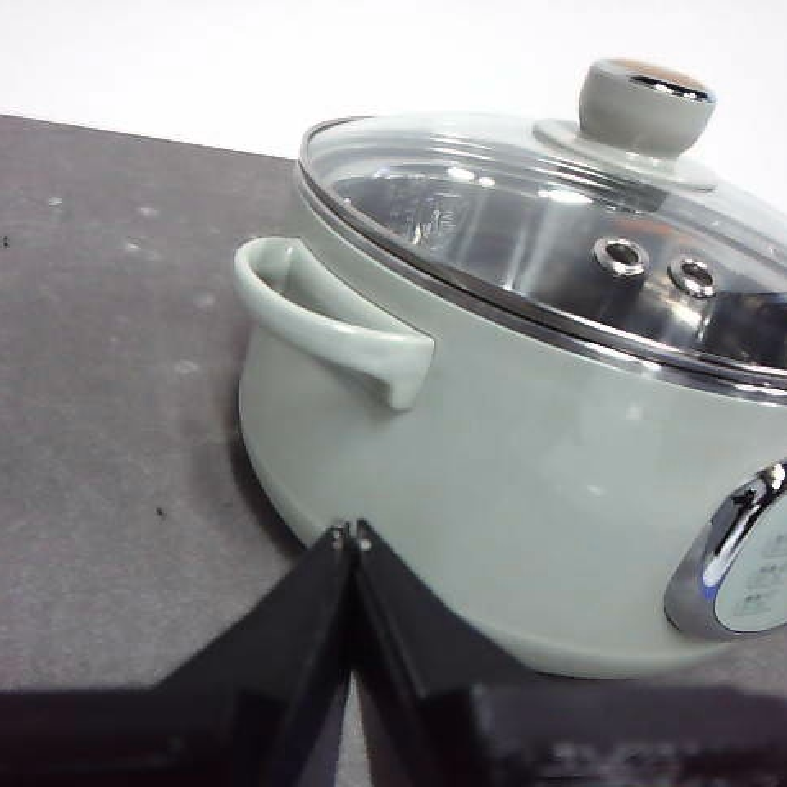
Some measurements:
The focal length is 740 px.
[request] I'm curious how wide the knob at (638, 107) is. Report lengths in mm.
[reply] 30 mm.
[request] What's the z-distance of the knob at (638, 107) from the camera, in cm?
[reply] 25.6 cm.
